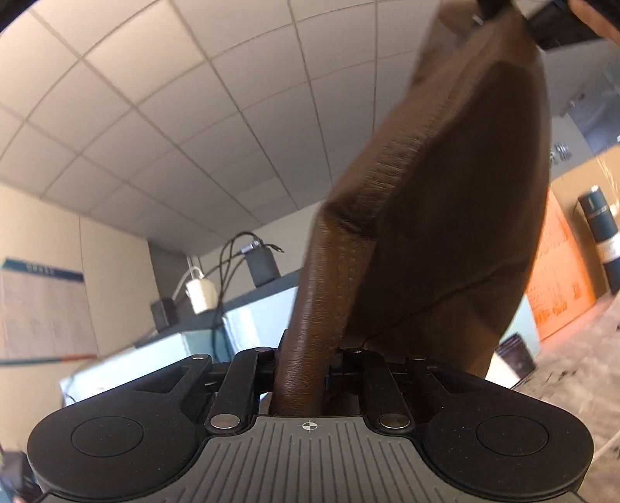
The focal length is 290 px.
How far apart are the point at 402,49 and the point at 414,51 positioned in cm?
14.9

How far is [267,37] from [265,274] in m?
1.814

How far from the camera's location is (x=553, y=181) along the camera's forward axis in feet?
1.453

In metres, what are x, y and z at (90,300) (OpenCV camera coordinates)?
(-1.976, 0.309, 2.019)

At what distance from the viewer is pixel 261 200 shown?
368.9 cm

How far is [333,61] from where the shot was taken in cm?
184.6

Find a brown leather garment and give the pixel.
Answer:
(445, 216)

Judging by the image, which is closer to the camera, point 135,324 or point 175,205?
point 135,324

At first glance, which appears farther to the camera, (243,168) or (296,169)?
(296,169)

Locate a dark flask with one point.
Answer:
(600,236)

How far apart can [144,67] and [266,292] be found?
1.808 meters

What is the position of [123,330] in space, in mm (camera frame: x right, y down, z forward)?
(-1807, 618, 2299)

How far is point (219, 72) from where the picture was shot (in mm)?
1593

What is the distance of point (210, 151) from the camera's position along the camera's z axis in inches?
93.10

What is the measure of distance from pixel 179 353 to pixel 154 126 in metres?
2.078

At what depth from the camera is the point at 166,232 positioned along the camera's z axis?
3.373 m

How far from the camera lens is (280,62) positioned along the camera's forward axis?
5.578 feet

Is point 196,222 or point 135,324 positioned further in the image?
point 196,222

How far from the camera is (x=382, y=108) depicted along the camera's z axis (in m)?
2.649
